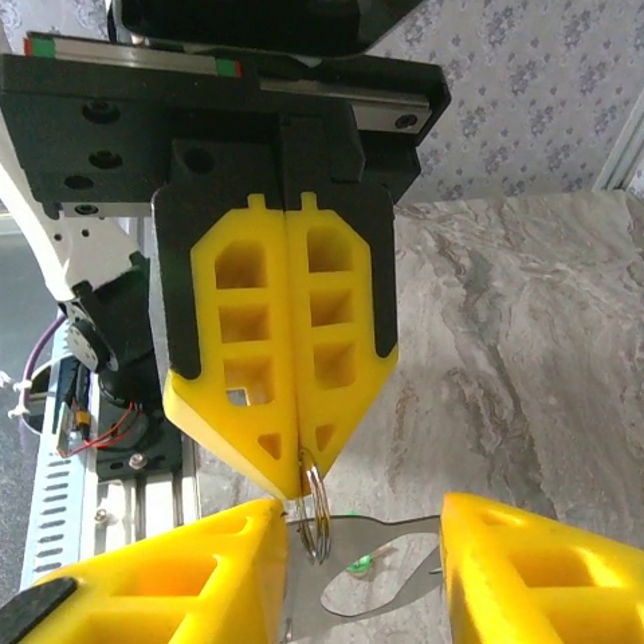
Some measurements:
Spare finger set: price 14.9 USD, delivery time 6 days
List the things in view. Yellow gripper fingers, metal rings, flat metal piece, robot arm, rails, wires, marbled surface, wallpaper
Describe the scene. Two robot grippers with yellow fingers meet over a surface with a grey-brown marbled pattern. The fingers at the bottom hold a flat grey metal piece with a cutout, while the other gripper pinches some thin metal rings. Patterned wallpaper is visible behind, with rails and wiring on the left.
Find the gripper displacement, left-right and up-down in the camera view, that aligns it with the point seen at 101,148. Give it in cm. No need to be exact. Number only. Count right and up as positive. -6, 6
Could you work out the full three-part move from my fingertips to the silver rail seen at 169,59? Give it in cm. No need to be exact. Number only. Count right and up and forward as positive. -4, 8, 5
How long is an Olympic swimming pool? 50 metres
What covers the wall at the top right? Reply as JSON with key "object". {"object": "floral wallpaper"}
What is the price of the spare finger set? The spare finger set costs 14.9 USD.
